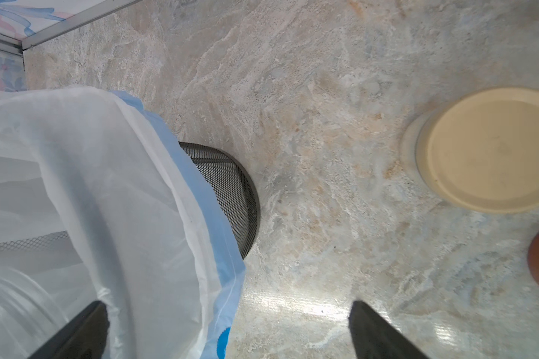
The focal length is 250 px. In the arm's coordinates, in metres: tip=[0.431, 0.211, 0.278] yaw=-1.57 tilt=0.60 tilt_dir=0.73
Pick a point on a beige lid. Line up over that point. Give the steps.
Beige lid: pixel (502, 146)
Going straight down, the gripper lands at: (317, 206)
Error right in the picture ≈ 0.133 m
Error up in the picture ≈ 0.065 m
Picture right, in the arm's axes = (cos(yaw), sin(yaw)) = (cos(-1.57), sin(-1.57)) = (0.001, -1.000)
Picture up, in the arm's axes = (-sin(yaw), cos(yaw)) = (1.000, 0.001)
Move = error right · picture right + error up · picture up = 0.133 · (0.001, -1.000) + 0.065 · (1.000, 0.001) = (0.065, -0.133) m
New position = tip + move = (0.431, 0.211) + (0.065, -0.133) = (0.496, 0.078) m
Distance to move = √(0.065² + (-0.133)²) = 0.148 m
Lined up before the move (within 0.02 m)? 0.148 ≥ 0.02, so no
